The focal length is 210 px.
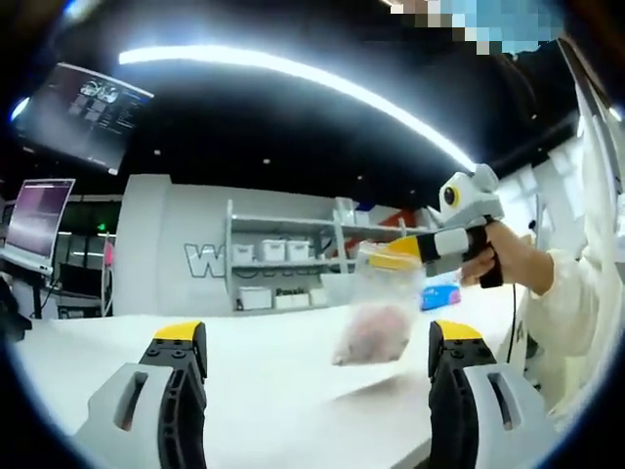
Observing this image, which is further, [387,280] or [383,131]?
[383,131]

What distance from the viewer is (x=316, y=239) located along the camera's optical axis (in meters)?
3.584

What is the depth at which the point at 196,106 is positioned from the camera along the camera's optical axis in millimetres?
1665

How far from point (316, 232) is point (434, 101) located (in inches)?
106.63

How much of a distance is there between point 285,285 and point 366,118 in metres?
2.621

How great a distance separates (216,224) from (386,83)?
2992 millimetres

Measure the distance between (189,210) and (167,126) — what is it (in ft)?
4.413

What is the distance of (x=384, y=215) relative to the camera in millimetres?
4627

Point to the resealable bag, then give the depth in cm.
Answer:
(376, 318), 14.6 cm

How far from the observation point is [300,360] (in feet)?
0.966

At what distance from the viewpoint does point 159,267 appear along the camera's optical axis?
2.166m

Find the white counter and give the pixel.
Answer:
[117, 352]

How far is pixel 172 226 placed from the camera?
248.0 centimetres

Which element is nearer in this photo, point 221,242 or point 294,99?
point 294,99

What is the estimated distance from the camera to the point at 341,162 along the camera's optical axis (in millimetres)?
3085

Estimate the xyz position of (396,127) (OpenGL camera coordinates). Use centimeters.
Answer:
(112.5, 149.8, -243.6)

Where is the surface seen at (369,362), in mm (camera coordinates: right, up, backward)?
(41, -99, -134)

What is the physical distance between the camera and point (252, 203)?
329.6 centimetres
